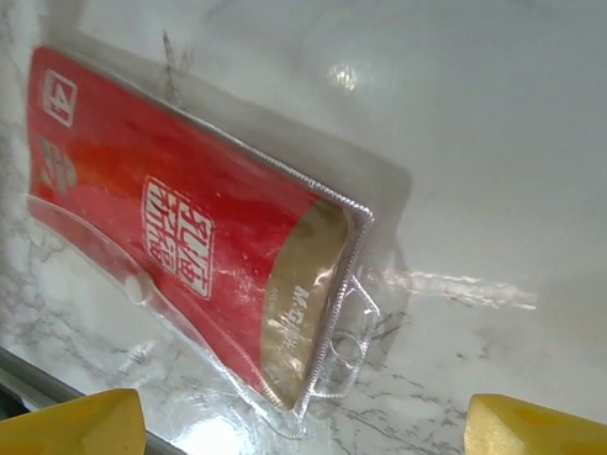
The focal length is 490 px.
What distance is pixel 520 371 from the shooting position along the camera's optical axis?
115 millimetres

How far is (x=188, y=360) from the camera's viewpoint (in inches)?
7.94

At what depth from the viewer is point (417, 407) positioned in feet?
0.447

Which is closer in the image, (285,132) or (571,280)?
(571,280)

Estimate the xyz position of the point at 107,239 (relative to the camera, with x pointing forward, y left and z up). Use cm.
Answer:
(19.6, 7.9, -0.5)

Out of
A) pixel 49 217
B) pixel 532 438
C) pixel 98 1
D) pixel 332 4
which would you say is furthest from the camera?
pixel 49 217

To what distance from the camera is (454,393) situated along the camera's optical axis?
12.8cm

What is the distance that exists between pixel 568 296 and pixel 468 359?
30mm

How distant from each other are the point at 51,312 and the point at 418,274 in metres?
0.234

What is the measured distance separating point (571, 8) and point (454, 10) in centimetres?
2.2

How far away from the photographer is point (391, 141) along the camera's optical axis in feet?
0.389

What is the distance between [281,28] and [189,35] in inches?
1.44

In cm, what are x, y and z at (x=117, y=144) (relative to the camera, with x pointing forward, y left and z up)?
(17.5, 6.7, 3.0)

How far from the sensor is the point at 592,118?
92 mm

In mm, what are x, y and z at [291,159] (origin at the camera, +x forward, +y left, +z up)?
(139, 3, 19)

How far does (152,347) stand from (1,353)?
0.723 ft

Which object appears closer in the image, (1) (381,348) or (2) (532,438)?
(2) (532,438)

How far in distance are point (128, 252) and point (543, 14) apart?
15.8 centimetres

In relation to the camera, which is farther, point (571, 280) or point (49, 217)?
point (49, 217)

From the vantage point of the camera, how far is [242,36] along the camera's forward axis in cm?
13.7

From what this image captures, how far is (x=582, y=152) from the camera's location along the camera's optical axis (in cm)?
9.5

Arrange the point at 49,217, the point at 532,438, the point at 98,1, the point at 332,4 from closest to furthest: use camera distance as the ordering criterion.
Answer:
the point at 532,438
the point at 332,4
the point at 98,1
the point at 49,217

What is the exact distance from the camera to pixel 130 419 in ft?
0.285
